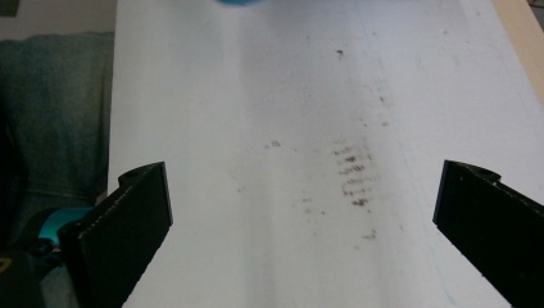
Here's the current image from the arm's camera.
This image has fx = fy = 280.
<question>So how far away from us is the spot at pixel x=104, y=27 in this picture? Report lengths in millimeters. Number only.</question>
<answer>1177</answer>
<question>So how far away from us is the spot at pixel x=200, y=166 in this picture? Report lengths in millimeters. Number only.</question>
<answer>273</answer>
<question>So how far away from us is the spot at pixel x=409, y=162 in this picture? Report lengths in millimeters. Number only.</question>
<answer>300</answer>
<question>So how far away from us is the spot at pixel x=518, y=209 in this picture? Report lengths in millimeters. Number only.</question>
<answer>67</answer>
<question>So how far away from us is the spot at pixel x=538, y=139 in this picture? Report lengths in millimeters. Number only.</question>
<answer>329</answer>
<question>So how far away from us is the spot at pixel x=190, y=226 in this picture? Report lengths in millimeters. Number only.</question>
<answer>254</answer>
